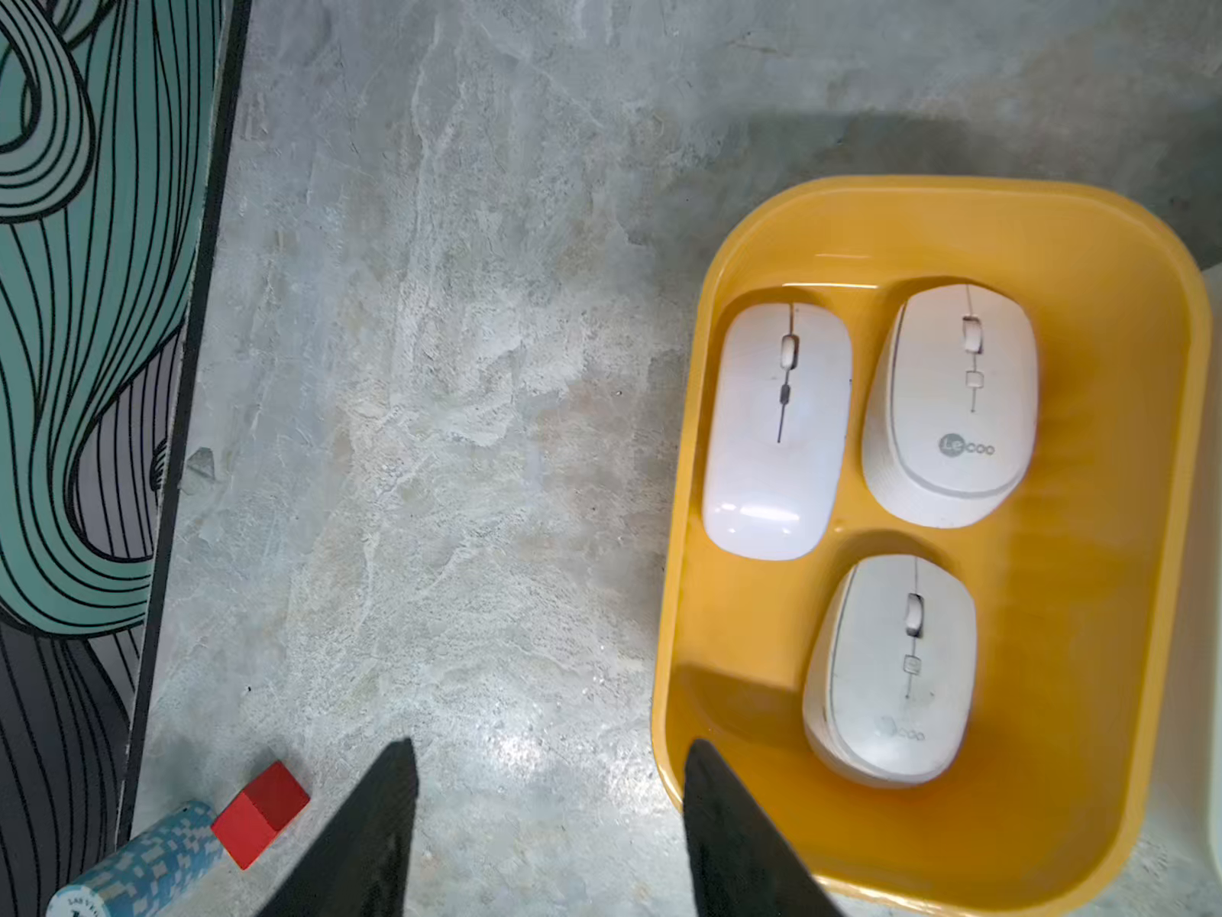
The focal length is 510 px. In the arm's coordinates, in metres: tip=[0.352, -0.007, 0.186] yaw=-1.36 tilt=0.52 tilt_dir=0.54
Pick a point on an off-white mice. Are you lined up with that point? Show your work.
Off-white mice: pixel (775, 429)
Going straight down, the gripper lands at: (608, 579)
Error right in the image ≈ 0.074 m
Error up in the image ≈ 0.068 m
Image right, in the arm's axes = (cos(yaw), sin(yaw)) = (cos(-1.36), sin(-1.36)) = (0.209, -0.978)
Image up, in the arm's axes = (-sin(yaw), cos(yaw)) = (0.978, 0.209)
Move = error right * image right + error up * image up = 0.074 * (0.209, -0.978) + 0.068 * (0.978, 0.209) = (0.082, -0.058) m
Target = tip + move = (0.352, -0.007) + (0.082, -0.058) = (0.434, -0.065) m
Length of the move = sqrt(0.082^2 + (-0.058)^2) = 0.100 m
Lined up (within 0.02 m)? 0.100 >= 0.02, so no
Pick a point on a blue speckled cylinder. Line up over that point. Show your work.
Blue speckled cylinder: pixel (141, 865)
Going straight down, the gripper lands at: (608, 579)
Error right in the image ≈ -0.251 m
Error up in the image ≈ -0.147 m
Image right, in the arm's axes = (cos(yaw), sin(yaw)) = (cos(-1.36), sin(-1.36)) = (0.209, -0.978)
Image up, in the arm's axes = (-sin(yaw), cos(yaw)) = (0.978, 0.209)
Move = error right * image right + error up * image up = -0.251 * (0.209, -0.978) + (-0.147) * (0.978, 0.209) = (-0.196, 0.215) m
Target = tip + move = (0.352, -0.007) + (-0.196, 0.215) = (0.156, 0.208) m
Length of the move = sqrt((-0.196)^2 + 0.215^2) = 0.291 m
Lined up to begin with (within 0.02 m)? 0.291 >= 0.02, so no
